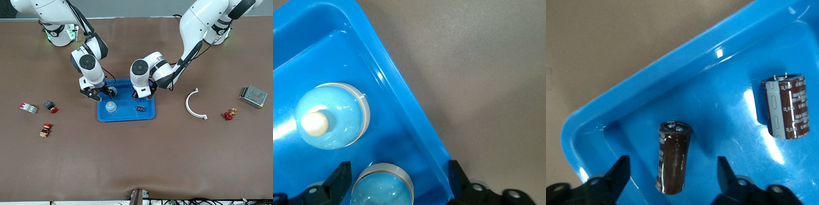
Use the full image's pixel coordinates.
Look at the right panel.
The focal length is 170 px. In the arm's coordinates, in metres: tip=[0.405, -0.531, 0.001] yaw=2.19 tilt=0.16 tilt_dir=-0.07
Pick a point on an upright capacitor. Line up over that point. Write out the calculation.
Upright capacitor: pixel (673, 157)
Spot straight below the gripper: (673, 166)
Error right in the image ≈ 0.005 m
Error up in the image ≈ 0.024 m
Image right, in the arm's axes = (cos(yaw), sin(yaw)) = (cos(2.19), sin(2.19)) = (-0.580, 0.814)
Image up, in the arm's axes = (-sin(yaw), cos(yaw)) = (-0.814, -0.580)
Move = error right · image right + error up · image up = 0.005 · (-0.580, 0.814) + 0.024 · (-0.814, -0.580) = (-0.022, -0.010) m
New position = tip + move = (0.405, -0.531) + (-0.022, -0.010) = (0.383, -0.541) m
Distance to move = √((-0.022)² + (-0.010)²) = 0.024 m
Lined up before the move (within 0.02 m)? 0.024 ≥ 0.02, so no
